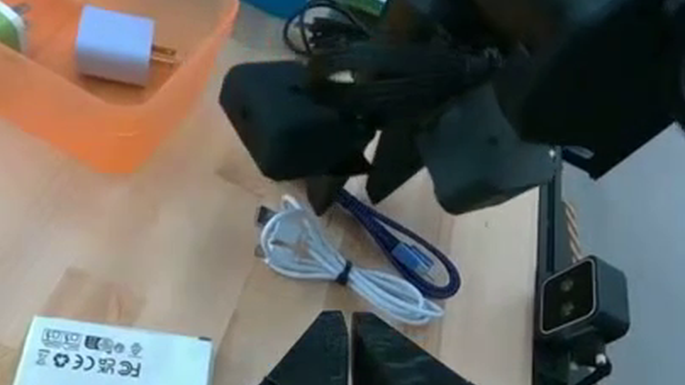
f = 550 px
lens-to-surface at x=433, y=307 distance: 337 millimetres
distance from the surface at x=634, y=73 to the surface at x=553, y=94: 28 millimetres
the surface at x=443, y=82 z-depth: 253 millimetres
